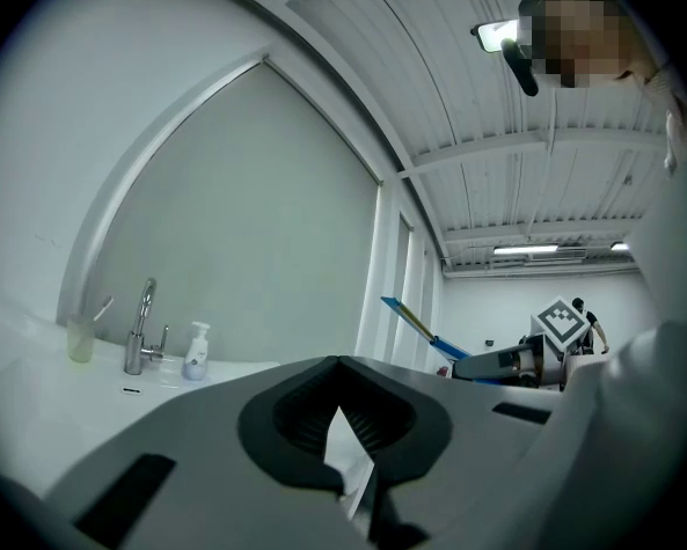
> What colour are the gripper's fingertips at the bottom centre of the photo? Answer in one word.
Black
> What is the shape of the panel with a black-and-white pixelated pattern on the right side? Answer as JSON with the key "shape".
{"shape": "square"}
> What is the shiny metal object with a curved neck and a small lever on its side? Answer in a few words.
A faucet
> What's the as-the-crow-flies distance from point (307, 315) to the spot near (413, 320)? Round it.
About 0.9 metres.
